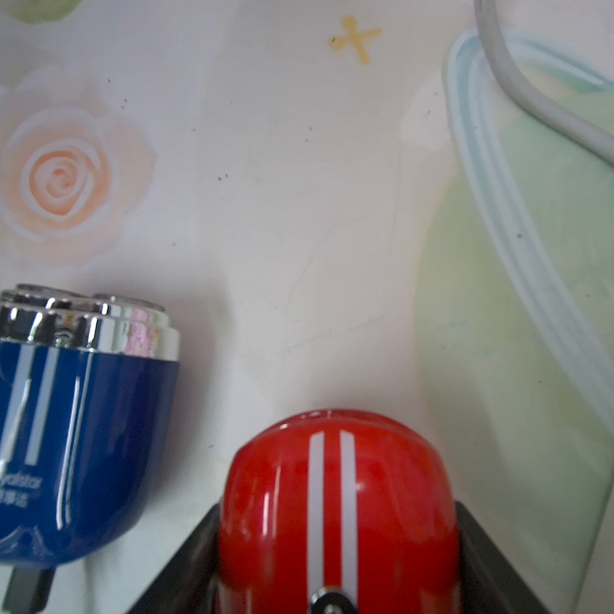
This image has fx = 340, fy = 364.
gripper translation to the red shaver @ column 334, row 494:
0.00 m to the left, 0.03 m up, 0.01 m back
